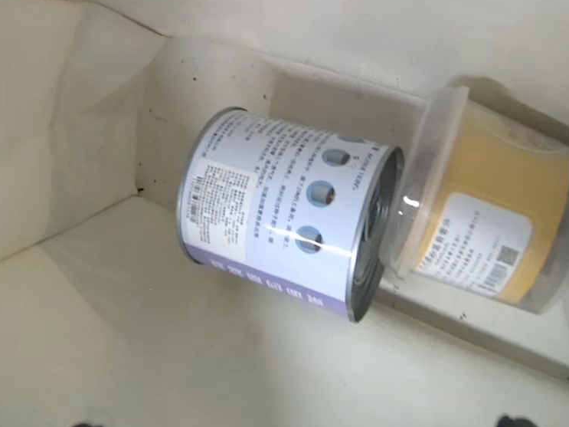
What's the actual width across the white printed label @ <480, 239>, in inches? 1.2in
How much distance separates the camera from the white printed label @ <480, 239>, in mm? 182mm
